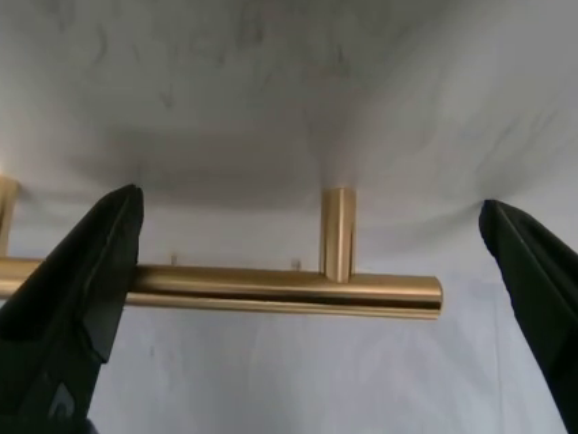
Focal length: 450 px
What distance separates the spot at pixel (433, 392) from the camera? In mm, please. 531mm
What's the distance from my viewpoint to the spot at pixel (439, 372)? In mm, please. 538mm
What's the depth to the spot at pixel (173, 414)? In mm, please. 510mm
Give me the range from the camera to the spot at pixel (163, 334). In mm, please. 530mm
